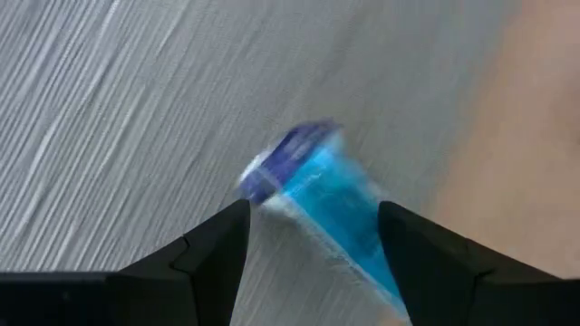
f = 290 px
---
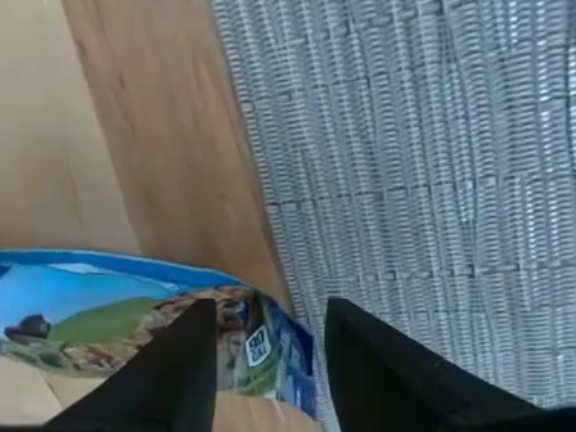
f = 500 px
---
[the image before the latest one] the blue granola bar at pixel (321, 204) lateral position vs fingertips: Right 0.001 meters
